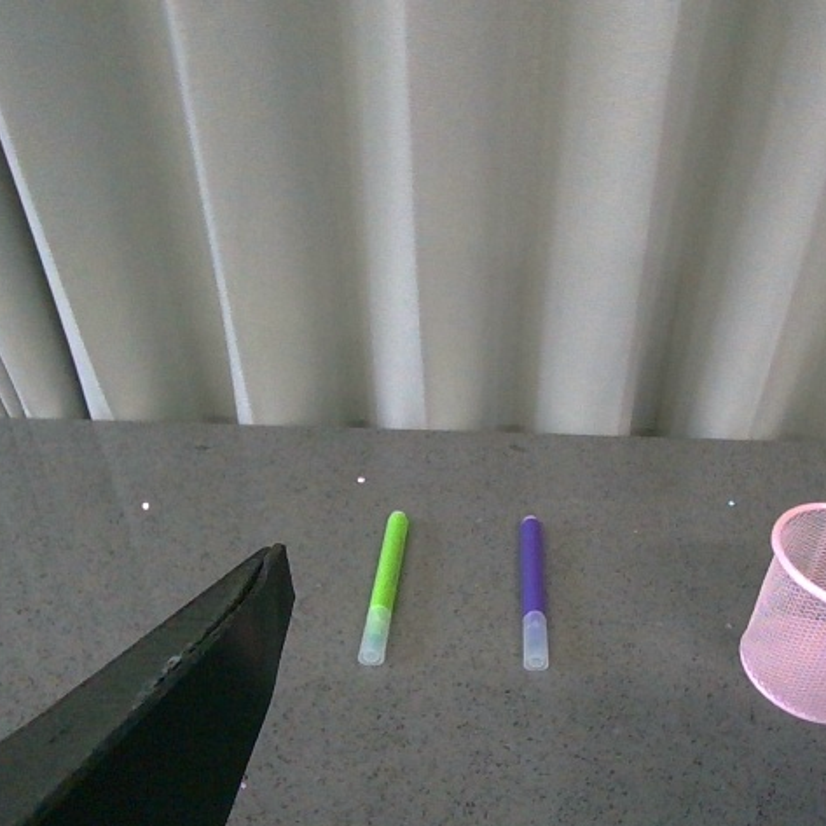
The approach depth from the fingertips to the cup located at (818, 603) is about 7 in.
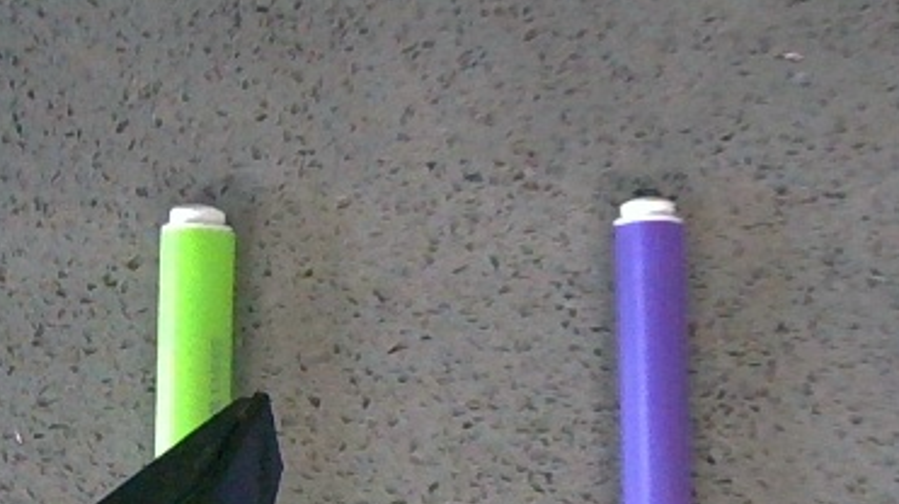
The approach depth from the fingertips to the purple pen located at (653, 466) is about 3 in.
